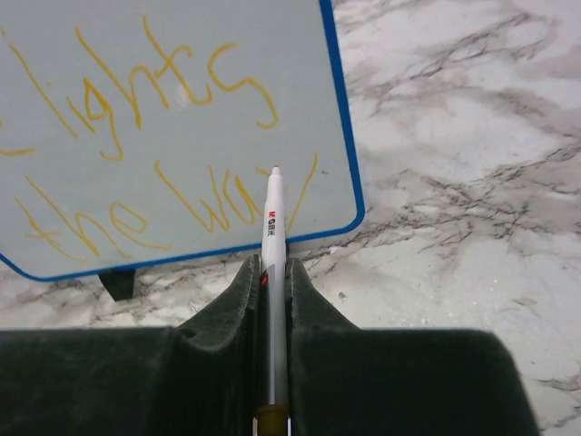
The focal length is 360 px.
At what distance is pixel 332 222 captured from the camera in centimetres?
26.0

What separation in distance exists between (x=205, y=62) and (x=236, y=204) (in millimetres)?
97

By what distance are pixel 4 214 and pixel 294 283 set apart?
0.257 meters

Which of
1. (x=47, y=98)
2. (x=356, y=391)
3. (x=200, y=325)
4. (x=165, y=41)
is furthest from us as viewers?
(x=47, y=98)

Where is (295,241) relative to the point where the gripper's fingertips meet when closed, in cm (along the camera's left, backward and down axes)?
(-0.7, -12.3, -0.4)

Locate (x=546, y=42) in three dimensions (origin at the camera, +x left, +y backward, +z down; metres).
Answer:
(-0.226, -0.315, -0.160)

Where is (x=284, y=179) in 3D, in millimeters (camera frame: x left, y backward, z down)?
(6, -233, -27)

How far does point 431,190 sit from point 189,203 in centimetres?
18.8

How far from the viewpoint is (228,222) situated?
26.1 centimetres

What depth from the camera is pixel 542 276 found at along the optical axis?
24.3cm

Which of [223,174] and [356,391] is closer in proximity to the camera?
[356,391]

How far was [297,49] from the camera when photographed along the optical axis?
0.177m

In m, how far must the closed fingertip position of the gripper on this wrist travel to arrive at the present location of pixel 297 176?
0.096

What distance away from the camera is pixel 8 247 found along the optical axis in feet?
0.925

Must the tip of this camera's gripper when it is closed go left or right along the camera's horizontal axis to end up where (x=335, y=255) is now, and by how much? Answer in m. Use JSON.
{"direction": "right", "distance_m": 0.039}

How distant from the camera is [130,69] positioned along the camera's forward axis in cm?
18.5

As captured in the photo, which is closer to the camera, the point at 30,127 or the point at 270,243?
the point at 270,243

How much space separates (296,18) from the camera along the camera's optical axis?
0.168 metres

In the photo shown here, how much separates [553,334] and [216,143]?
24.7cm

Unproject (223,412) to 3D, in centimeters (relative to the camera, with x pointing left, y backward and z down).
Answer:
(1.2, -6.2, 3.4)

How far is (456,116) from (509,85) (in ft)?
0.179

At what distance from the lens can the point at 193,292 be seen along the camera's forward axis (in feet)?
0.974

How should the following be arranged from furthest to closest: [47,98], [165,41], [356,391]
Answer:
[47,98], [165,41], [356,391]

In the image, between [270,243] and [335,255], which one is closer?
[270,243]

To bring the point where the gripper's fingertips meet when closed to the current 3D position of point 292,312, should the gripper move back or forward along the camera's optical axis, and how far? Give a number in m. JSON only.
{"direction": "back", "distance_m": 0.059}

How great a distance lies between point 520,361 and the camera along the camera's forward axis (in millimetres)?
227

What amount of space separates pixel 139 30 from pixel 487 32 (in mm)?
318
